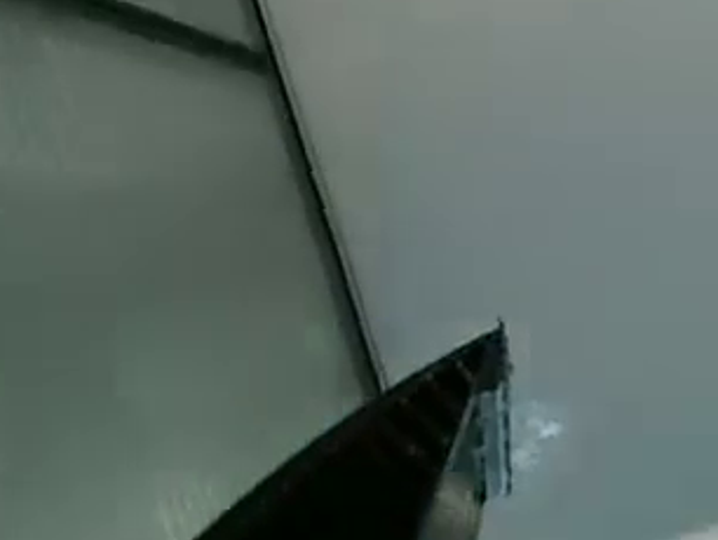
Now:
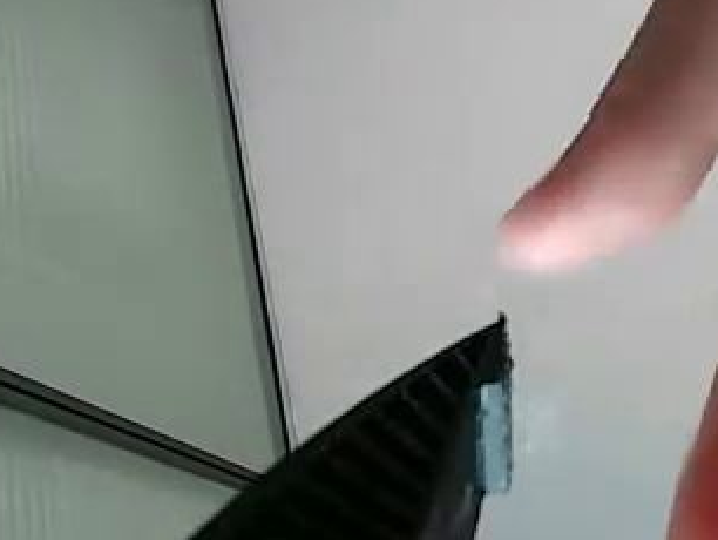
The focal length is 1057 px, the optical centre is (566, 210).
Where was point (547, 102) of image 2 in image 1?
out of view
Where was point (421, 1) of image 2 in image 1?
out of view
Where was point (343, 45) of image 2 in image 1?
out of view
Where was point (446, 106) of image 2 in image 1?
out of view
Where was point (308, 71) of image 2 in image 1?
out of view
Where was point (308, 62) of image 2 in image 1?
out of view
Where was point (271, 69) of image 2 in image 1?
out of view
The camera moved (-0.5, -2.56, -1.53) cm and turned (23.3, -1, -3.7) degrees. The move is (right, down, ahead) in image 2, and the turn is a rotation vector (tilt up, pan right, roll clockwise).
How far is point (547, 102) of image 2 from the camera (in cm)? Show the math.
In image 1: out of view, so can't triangulate
Depth by eye ≈ 238.1 cm
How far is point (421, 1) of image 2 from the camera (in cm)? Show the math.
In image 1: out of view, so can't triangulate
Depth by eye ≈ 245.4 cm
